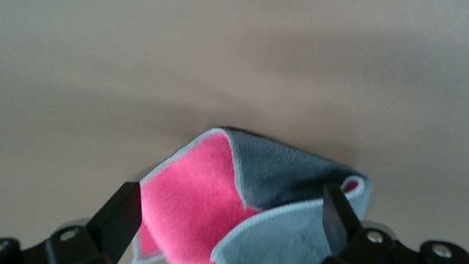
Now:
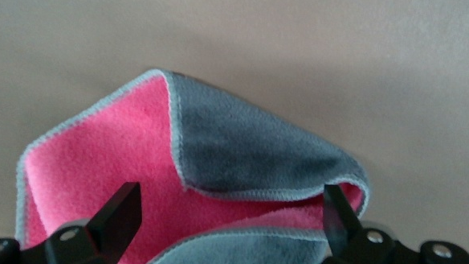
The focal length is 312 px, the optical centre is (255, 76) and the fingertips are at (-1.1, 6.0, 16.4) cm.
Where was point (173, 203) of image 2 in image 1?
[236, 218]
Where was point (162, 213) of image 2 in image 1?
[230, 226]
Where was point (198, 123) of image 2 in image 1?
[253, 165]
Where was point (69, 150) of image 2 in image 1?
[163, 188]
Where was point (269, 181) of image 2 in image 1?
[305, 197]
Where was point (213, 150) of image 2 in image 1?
[264, 181]
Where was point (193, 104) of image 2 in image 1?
[249, 153]
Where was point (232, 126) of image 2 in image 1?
[276, 164]
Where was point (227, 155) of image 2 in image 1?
[274, 184]
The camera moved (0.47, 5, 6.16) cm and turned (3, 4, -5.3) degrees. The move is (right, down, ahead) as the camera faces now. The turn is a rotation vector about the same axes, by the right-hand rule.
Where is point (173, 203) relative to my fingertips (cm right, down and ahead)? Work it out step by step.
Match in image 1: (236, 218)
Lens distortion: small
With the camera's turn undone = (236, 218) rotated by (-3, -4, 5.3) degrees = (199, 236)
Disparity in y = 236 - 203 = 33 px
Pixels from centre = 236 - 76 = 160 px
Depth = (focal length * move down - pixels from centre * move ahead) / disparity = (312 * 5 - 160 * 6.16) / 33 = (1560 - 985.6) / 33 = 574.4 / 33 = 17.4 cm
Right of the camera = (x - centre x) * depth / focal length = (173 - 255) * 17.4 / 312 = -4.6 cm
Down from the camera = (y - centre y) * depth / focal length = (203 - 76) * 17.4 / 312 = 7.1 cm
Offset = (right, down, depth) - fingertips = (-4.6, 7.1, 17.4) - (-1.1, 6.0, 16.4) = (-3.5, 1.1, 1.0) cm
Between the fingers? maybe
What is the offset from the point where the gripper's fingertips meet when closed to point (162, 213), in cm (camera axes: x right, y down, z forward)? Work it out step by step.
Match in image 1: (230, 226)
Lens distortion: small
With the camera's turn undone = (230, 226) rotated by (-3, -4, 5.3) degrees = (192, 244)
Disparity in y = 244 - 213 = 31 px
Pixels from centre = 244 - 76 = 168 px
Depth = (focal length * move down - pixels from centre * move ahead) / disparity = (312 * 5 - 168 * 6.16) / 31 = (1560 - 1034.88) / 31 = 525.12 / 31 = 16.9 cm
Right of the camera = (x - centre x) * depth / focal length = (162 - 255) * 16.9 / 312 = -5.0 cm
Down from the camera = (y - centre y) * depth / focal length = (213 - 76) * 16.9 / 312 = 7.4 cm
Offset = (right, down, depth) - fingertips = (-5.0, 7.4, 16.9) - (-1.1, 6.0, 16.4) = (-3.9, 1.4, 0.5) cm
Between the fingers? maybe
